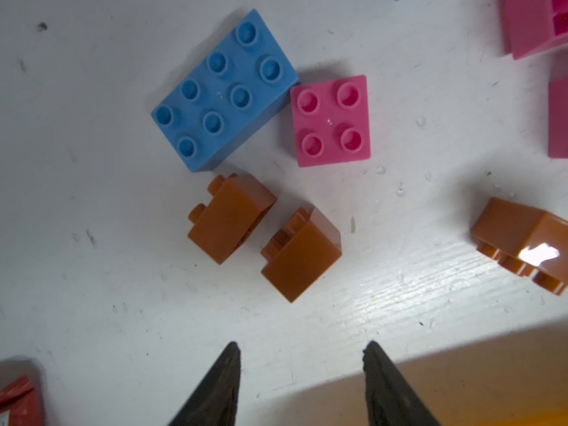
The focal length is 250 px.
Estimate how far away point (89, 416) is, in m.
0.181
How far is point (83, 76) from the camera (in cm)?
13.3
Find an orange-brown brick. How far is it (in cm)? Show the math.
Position in the image: (225, 221)
Edges: (211, 201), (251, 232)
Size in the image = sqrt((251 - 211)^2 + (232 - 201)^2) = 51 px
Actual size ≈ 2.1 cm
Distance from the camera = focal length * actual size / size in the image = 250 * 2.1 / 51 = 10.3 cm
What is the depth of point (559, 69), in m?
0.105
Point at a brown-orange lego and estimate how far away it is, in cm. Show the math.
Position in the image: (543, 248)
Edges: (529, 276), (558, 217)
Size in the image = sqrt((558 - 529)^2 + (276 - 217)^2) = 66 px
Actual size ≈ 2.3 cm
Distance from the camera = focal length * actual size / size in the image = 250 * 2.3 / 66 = 8.7 cm
